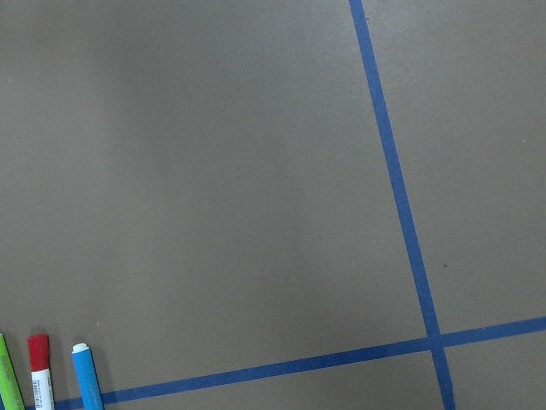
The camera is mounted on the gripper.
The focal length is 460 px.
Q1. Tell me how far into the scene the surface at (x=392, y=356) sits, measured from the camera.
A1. Looks like 37.2 centimetres.

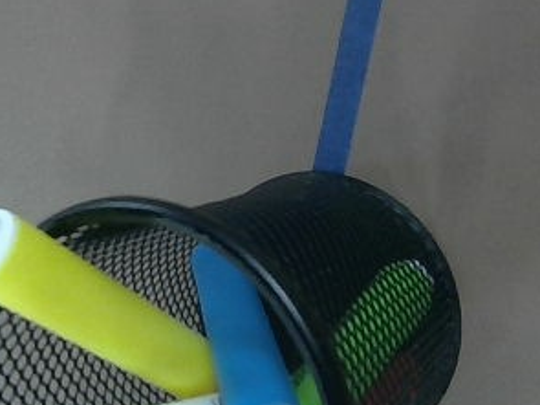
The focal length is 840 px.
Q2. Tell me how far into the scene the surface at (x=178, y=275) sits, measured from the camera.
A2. Looks like 23.0 centimetres.

